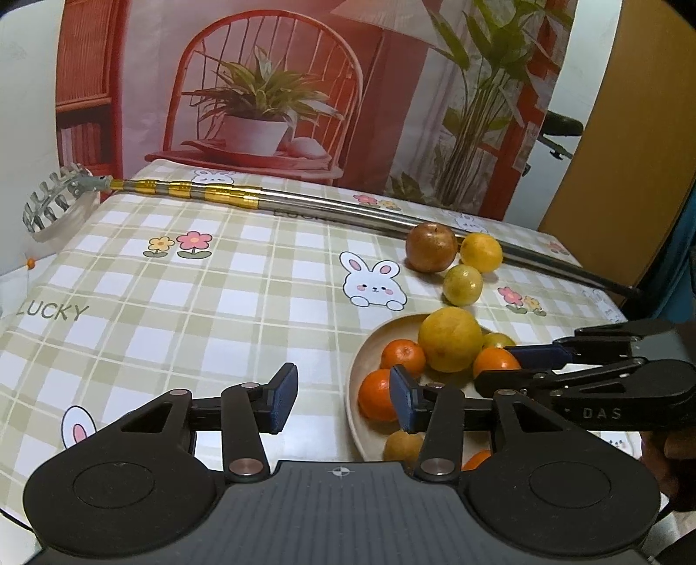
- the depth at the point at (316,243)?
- 39.2 centimeters.
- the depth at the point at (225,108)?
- 57.8 centimeters.
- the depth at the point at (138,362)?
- 21.2 centimeters.
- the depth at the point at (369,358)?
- 25.1 centimeters.
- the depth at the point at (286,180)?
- 53.5 centimeters.
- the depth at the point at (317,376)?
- 24.9 centimeters.
